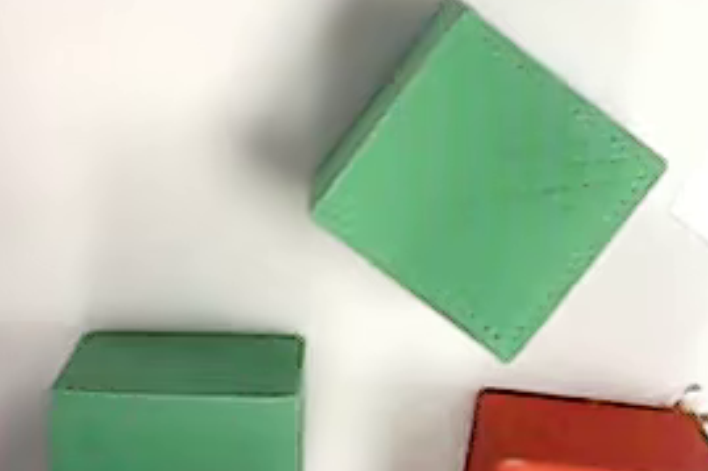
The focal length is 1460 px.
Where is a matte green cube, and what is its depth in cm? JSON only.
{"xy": [480, 182], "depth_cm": 11.8}
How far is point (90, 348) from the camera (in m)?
0.135
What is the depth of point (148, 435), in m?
0.122
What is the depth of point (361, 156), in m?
0.119
